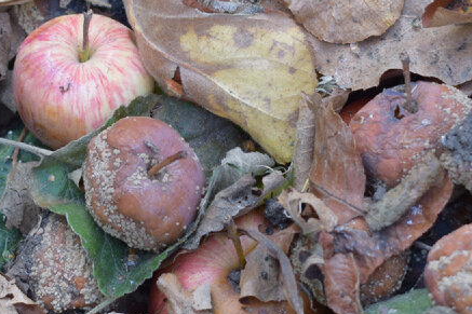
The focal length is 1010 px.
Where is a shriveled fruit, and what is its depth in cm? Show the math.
Pixel: (143, 182)
Edges: (118, 120), (166, 247)
Size in pixels = sqrt((166 - 118)**2 + (247 - 120)**2) = 136 px
Actual size ~ 5.3 cm
Depth = focal length * actual size / size in pixels = 1010 * 5.3 / 136 = 39.4 cm
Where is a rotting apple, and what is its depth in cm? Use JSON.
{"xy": [226, 287], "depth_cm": 40.5}
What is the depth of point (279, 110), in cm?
41.8
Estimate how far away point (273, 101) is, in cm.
41.9
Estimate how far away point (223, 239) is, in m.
0.41
